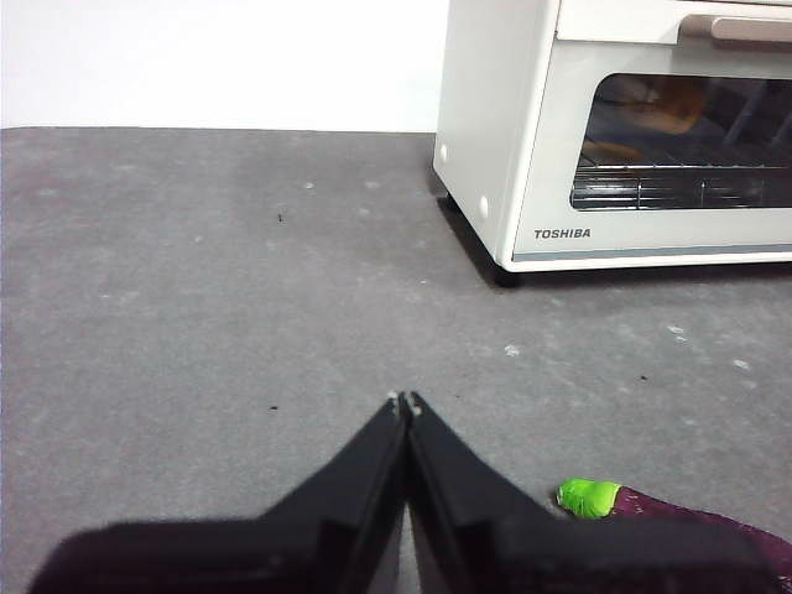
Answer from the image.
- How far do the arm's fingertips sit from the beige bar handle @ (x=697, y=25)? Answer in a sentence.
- The distance separating the beige bar handle @ (x=697, y=25) from the fingertips is 30.4 centimeters.
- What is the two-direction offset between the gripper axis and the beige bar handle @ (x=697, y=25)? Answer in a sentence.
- Aligning the claw with the beige bar handle @ (x=697, y=25) in the gripper's frame takes 16.0 centimeters right and 10.3 centimeters up.
